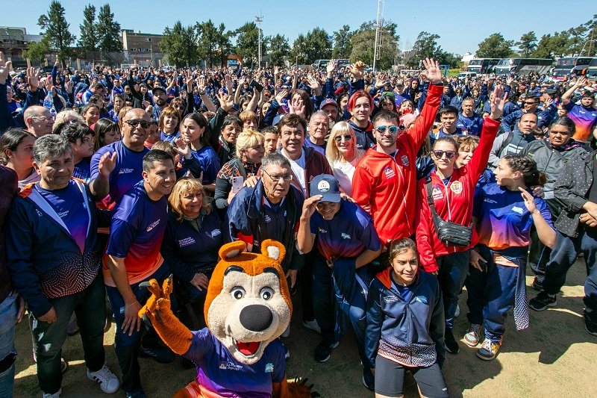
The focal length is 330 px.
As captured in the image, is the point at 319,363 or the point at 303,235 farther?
the point at 319,363

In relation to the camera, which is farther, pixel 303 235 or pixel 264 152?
pixel 264 152

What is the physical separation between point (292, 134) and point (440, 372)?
2571mm

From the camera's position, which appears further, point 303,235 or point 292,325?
point 292,325

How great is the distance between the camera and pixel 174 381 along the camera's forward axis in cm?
316

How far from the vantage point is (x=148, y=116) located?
12.2 feet

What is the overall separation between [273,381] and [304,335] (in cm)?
142

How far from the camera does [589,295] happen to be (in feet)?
13.1

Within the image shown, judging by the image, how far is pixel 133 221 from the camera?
2617 mm

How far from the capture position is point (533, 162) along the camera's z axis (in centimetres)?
325

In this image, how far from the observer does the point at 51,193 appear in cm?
246

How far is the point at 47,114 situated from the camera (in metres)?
4.25

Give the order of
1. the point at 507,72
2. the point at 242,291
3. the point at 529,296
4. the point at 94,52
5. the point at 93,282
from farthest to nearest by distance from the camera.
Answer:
the point at 94,52
the point at 507,72
the point at 529,296
the point at 93,282
the point at 242,291

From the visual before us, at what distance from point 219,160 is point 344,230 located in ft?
6.82

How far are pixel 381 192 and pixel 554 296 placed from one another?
3.27 meters

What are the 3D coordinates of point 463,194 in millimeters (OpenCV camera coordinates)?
(1602, -43, 3207)

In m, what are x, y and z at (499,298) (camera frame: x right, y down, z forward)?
(2.09, 1.03, 3.44)

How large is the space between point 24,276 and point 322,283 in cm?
239

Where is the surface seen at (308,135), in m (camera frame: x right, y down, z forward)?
(0.13, -0.83, 4.32)

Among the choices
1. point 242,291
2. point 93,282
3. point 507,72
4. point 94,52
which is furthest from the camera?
point 94,52

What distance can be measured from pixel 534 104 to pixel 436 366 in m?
7.54

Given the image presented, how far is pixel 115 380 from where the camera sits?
3021 millimetres

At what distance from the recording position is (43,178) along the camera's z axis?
2436 millimetres
